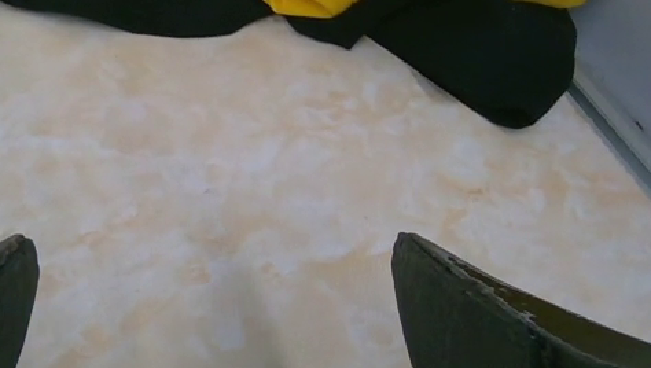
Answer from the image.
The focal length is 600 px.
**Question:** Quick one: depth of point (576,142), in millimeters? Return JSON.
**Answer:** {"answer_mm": 313}

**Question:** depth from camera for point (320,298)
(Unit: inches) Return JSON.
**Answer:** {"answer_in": 9.5}

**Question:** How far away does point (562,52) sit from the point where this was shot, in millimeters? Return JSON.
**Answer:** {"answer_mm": 308}

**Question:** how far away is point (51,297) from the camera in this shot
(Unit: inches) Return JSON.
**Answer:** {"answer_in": 8.6}

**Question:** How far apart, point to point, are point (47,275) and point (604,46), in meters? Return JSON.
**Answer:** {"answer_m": 0.346}

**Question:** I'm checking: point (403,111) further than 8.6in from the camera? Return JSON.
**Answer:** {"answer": true}

